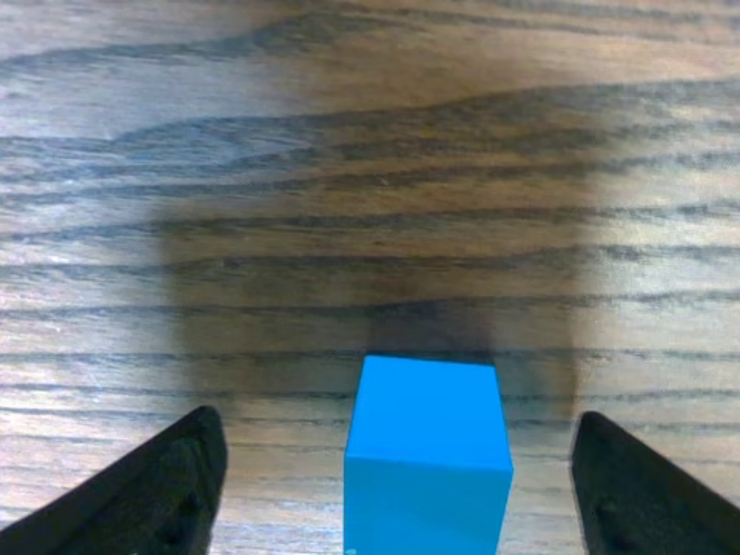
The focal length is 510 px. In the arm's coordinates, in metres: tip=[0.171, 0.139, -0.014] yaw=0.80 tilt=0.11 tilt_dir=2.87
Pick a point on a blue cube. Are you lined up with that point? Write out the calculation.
Blue cube: at (427, 415)
Where the gripper would land: (396, 437)
Error right in the image ≈ 0.006 m
Error up in the image ≈ 0.014 m
Image right, in the arm's axes = (cos(yaw), sin(yaw)) = (cos(0.80), sin(0.80)) = (0.697, 0.717)
Image up, in the arm's axes = (-sin(yaw), cos(yaw)) = (-0.717, 0.697)
Move = error right × image right + error up × image up = 0.006 × (0.697, 0.717) + 0.014 × (-0.717, 0.697) = (-0.006, 0.014) m
Goal = tip + move = (0.171, 0.139) + (-0.006, 0.014) = (0.165, 0.153) m
Distance to move = √((-0.006)² + 0.014²) = 0.015 m
Lined up (within 0.02 m)? 0.015 < 0.02, so yes
